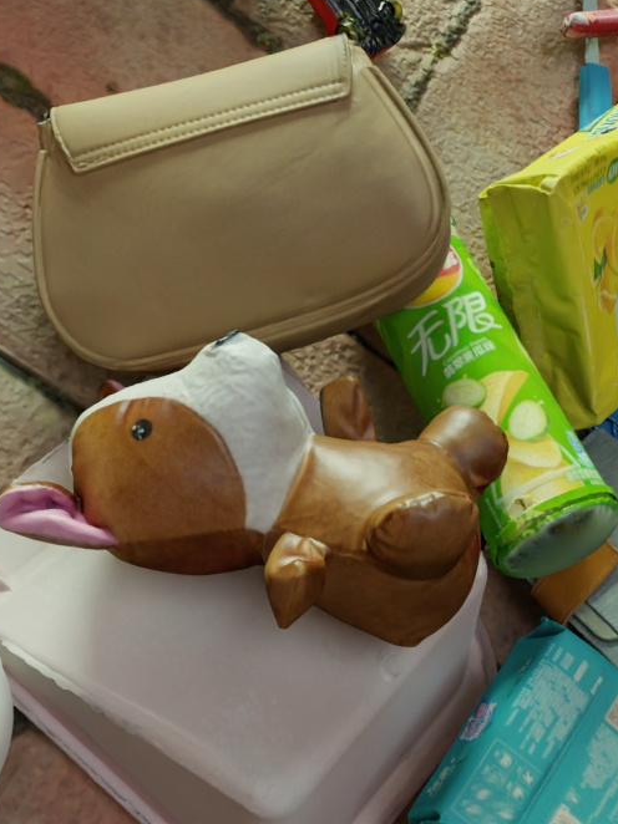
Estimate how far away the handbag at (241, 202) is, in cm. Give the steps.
Opposite edges: (35, 270), (439, 165)
Real size: about 21.3 cm
Size in the image = sqrt((439 - 35)^2 + (270 - 165)^2) = 417 px
Focal length: about 1140 px
Distance from the camera = focal length * real size / size in the image = 1140 * 21.3 / 417 = 58.2 cm
